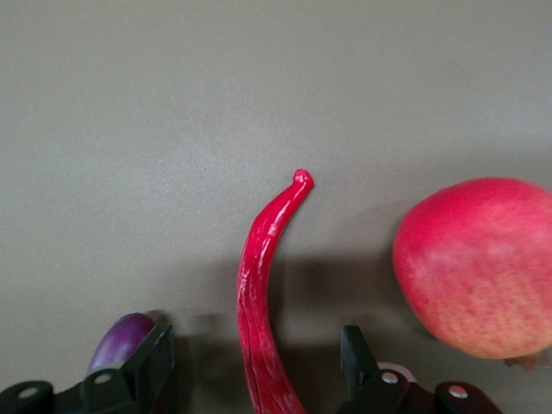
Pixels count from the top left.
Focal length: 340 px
1. What depth would a depth sensor at the camera report for the spot at (173, 229)? Use m.
About 0.184 m.
2. How far apart are the spot at (42, 174) and the spot at (173, 229) in real space, point to point? Use m.
About 0.079 m.
3. Distance of the spot at (8, 155) relative to the spot at (417, 329)? Use m.
About 0.246 m.
